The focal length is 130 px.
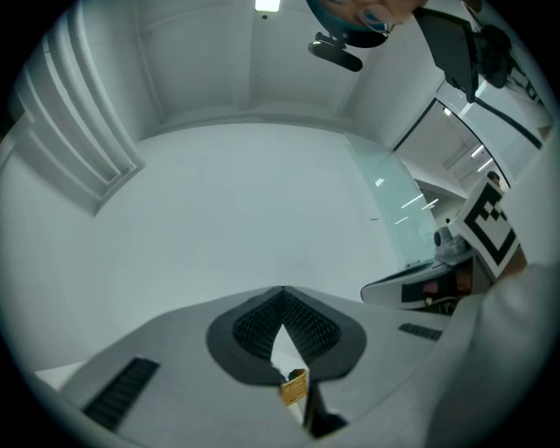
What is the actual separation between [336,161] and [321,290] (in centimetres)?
102.4

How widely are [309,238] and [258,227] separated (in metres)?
0.28

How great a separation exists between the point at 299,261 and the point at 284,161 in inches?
28.33

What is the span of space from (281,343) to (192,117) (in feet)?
7.63

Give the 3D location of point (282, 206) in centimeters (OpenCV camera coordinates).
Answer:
(1.1, -10.1, 77.3)

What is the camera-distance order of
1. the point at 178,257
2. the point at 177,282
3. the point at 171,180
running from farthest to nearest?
the point at 171,180
the point at 178,257
the point at 177,282

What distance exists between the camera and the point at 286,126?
3.849 feet

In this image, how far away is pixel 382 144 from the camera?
153.3 centimetres

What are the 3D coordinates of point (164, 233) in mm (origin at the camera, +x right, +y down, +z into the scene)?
(-644, 56, 598)

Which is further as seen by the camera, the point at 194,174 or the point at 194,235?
the point at 194,174

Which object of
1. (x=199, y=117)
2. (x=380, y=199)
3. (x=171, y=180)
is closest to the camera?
(x=171, y=180)

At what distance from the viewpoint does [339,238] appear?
744mm

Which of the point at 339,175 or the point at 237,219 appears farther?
the point at 339,175

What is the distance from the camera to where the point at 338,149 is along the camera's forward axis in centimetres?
113.9

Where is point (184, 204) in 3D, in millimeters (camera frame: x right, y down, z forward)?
(-575, -113, 685)

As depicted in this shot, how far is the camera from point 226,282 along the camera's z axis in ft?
1.85

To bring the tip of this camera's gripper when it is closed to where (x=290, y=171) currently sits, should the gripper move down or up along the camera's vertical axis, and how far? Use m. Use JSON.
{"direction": "up", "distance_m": 0.418}

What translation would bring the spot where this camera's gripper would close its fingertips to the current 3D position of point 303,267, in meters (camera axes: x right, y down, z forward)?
(0.108, 0.172, 0.537)

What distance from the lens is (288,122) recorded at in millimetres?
1510

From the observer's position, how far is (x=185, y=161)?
2.688 ft

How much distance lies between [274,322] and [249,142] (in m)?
1.20

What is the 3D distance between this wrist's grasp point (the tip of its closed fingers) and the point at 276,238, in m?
0.58

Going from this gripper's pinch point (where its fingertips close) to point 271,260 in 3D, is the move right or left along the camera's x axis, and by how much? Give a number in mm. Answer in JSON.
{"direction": "left", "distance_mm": 51}

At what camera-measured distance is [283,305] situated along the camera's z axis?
0.10 metres

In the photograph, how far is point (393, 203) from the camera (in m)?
0.97

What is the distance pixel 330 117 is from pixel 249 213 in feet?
6.47
